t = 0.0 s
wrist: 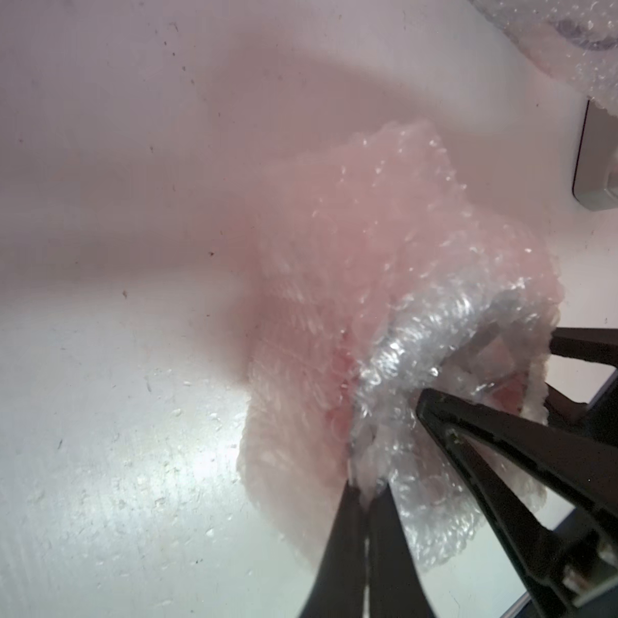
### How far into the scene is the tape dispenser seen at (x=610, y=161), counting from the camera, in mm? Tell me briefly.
Roughly 277 mm.

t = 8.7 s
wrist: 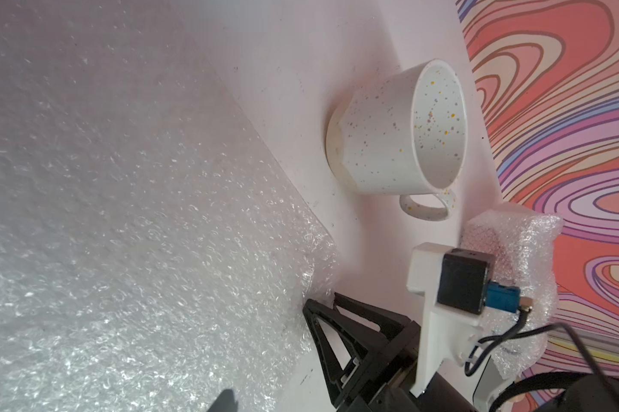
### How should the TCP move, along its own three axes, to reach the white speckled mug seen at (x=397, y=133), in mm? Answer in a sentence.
The fingertips need to go 60 mm to the right, 62 mm up and 145 mm forward.

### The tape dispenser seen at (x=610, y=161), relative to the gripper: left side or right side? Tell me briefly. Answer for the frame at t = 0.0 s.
Confirmed: right.

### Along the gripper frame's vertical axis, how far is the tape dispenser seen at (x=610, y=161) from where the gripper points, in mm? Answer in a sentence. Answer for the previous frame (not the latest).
Go 59 mm up.

